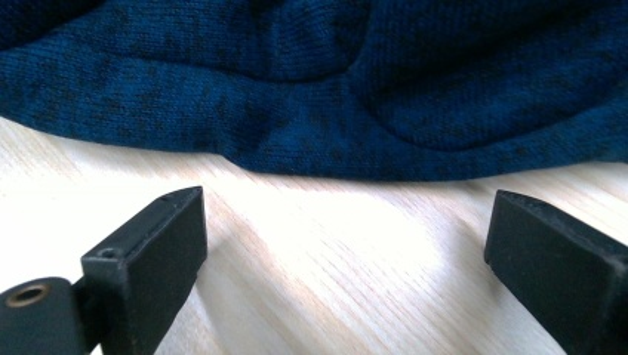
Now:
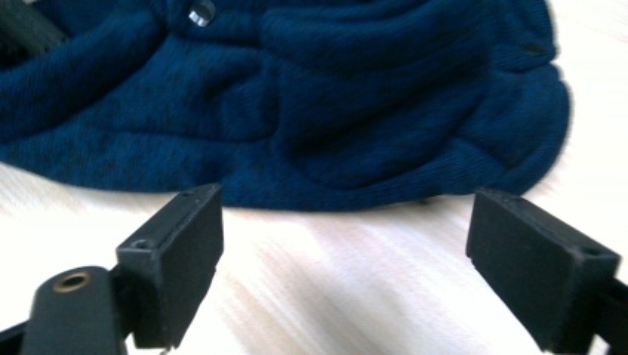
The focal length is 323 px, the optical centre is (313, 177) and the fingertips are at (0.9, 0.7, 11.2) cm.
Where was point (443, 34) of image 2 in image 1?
out of view
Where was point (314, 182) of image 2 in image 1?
[404, 140]
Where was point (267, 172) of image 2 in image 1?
[334, 125]
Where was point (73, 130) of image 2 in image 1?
[56, 50]
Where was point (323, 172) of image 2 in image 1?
[418, 125]
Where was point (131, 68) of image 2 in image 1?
out of view
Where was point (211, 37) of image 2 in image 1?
out of view
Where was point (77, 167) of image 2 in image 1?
[64, 106]
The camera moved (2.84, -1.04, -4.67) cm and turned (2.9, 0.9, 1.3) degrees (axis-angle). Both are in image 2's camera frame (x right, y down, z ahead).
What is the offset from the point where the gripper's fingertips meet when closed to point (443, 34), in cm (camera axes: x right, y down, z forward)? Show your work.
In image 1: out of view, so can't triangulate
Depth by eye ≈ 12.3 cm
Right of the camera = (x - centre x) · depth / focal length = (443 - 313) · 12.3 / 323 = 5.0 cm
Down from the camera = (y - centre y) · depth / focal length = (34 - 177) · 12.3 / 323 = -5.4 cm
Offset = (right, down, depth) - fingertips = (5.0, -5.4, 12.3) - (0.9, 0.7, 11.2) = (4.1, -6.1, 1.1) cm
If I closed now, would that point be between the fingertips? no
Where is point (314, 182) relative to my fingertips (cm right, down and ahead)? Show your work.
In image 1: (404, 140)
Lens distortion: small
With the camera's turn undone = (404, 140) rotated by (-2.9, -0.9, -1.3) degrees = (397, 155)
Parallax in x = 397 - 314 = 83 px
Pixels from centre = 397 - 313 = 84 px
Depth = (focal length · move right - pixels from centre · move ahead) / parallax = (323 · 2.84 - 84 · (-4.67)) / 83 = (917.32 - (-392.28)) / 83 = 1309.6 / 83 = 15.8 cm
Right of the camera = (x - centre x) · depth / focal length = (314 - 313) · 15.8 / 323 = 0.0 cm
Down from the camera = (y - centre y) · depth / focal length = (182 - 177) · 15.8 / 323 = 0.2 cm
Offset = (right, down, depth) - fingertips = (0.0, 0.2, 15.8) - (0.9, 0.7, 11.2) = (-0.9, -0.5, 4.6) cm
If I closed now, would that point be between the fingertips? no
